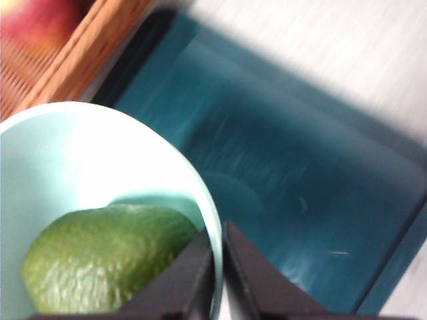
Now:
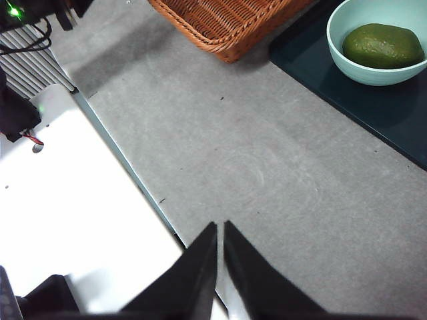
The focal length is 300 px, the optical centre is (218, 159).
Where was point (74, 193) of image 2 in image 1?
out of view
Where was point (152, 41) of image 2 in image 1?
out of view
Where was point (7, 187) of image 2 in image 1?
out of view
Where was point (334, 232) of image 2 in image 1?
out of view
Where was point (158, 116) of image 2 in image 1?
out of view
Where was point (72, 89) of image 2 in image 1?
out of view
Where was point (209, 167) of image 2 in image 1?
out of view
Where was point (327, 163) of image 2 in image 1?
out of view
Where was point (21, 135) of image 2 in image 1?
out of view
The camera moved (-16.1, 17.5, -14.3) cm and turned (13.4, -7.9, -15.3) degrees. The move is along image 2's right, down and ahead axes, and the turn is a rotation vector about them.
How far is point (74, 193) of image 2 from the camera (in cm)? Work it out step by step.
In image 1: out of view, so can't triangulate
Estimated depth ~ 40.2 cm
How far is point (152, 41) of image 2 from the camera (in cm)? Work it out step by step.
In image 1: out of view, so can't triangulate
Estimated depth ~ 48.9 cm
